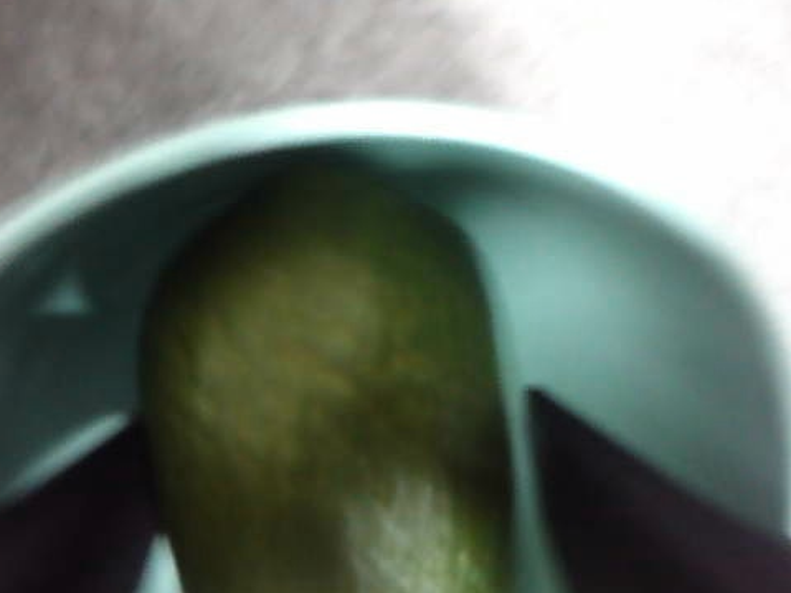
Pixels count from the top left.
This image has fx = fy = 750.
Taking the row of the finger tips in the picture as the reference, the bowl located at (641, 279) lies above it.
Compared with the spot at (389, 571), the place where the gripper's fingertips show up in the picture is higher.
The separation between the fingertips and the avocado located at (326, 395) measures 3.5 centimeters.
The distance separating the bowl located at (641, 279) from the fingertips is 7.1 centimeters.
